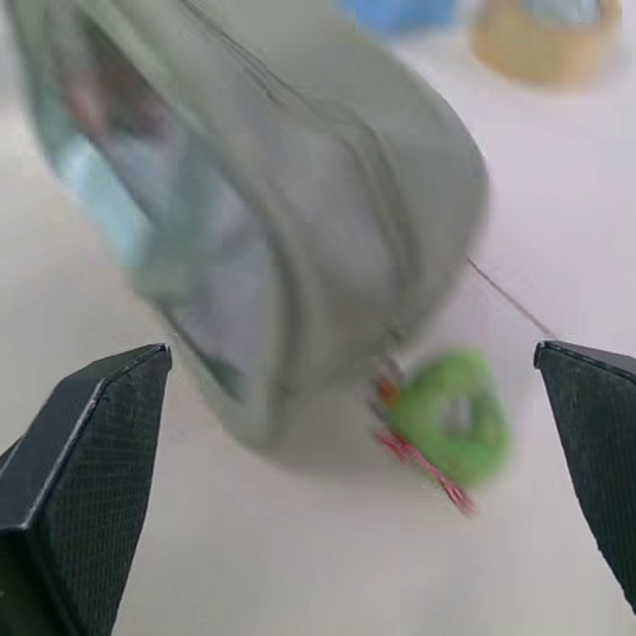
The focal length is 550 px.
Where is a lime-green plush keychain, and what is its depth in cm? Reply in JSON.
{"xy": [445, 420], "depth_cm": 25.5}
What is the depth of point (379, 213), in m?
0.16
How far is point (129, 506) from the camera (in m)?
0.08
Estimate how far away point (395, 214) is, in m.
0.17
